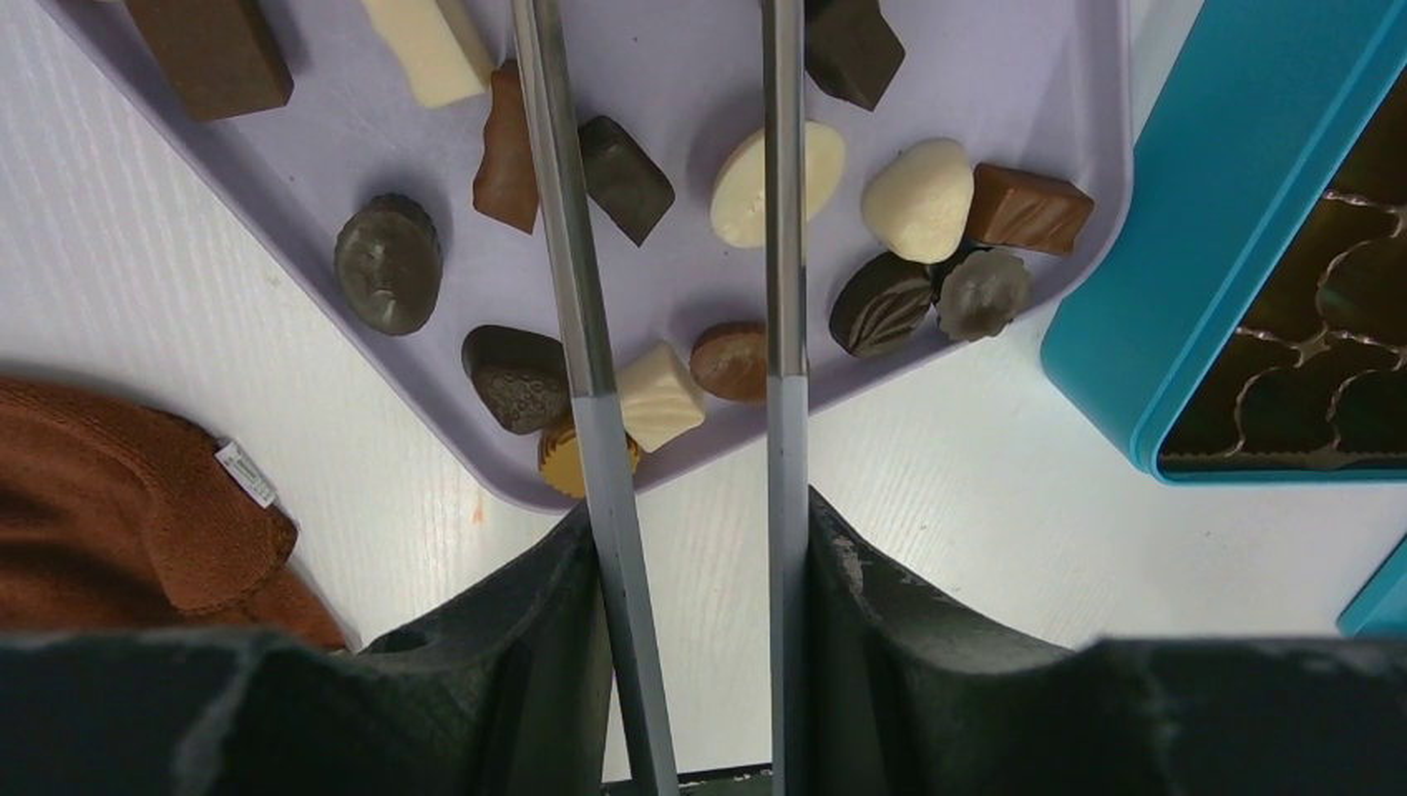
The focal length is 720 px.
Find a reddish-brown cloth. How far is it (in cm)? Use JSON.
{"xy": [153, 523], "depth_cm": 20.4}
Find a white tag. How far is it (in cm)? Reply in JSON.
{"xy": [236, 463], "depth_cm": 22.0}
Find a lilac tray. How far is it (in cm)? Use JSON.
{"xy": [1012, 75], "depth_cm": 19.4}
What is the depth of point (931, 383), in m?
0.260
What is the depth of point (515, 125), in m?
0.161
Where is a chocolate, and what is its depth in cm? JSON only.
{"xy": [628, 183], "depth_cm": 17.4}
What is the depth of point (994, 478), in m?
0.299
